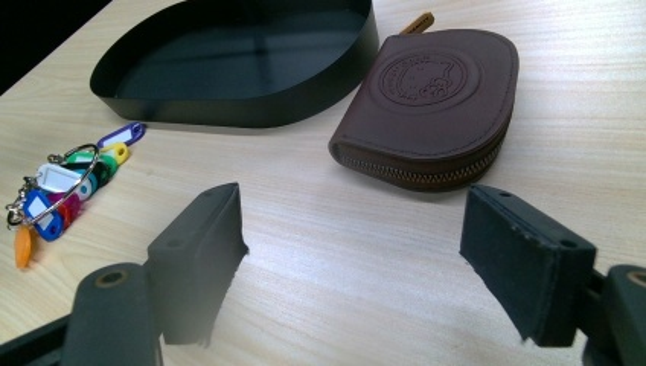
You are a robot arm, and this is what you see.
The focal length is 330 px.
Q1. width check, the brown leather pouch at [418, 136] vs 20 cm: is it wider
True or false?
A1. false

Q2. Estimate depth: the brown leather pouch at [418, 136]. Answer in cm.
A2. approximately 16.4 cm

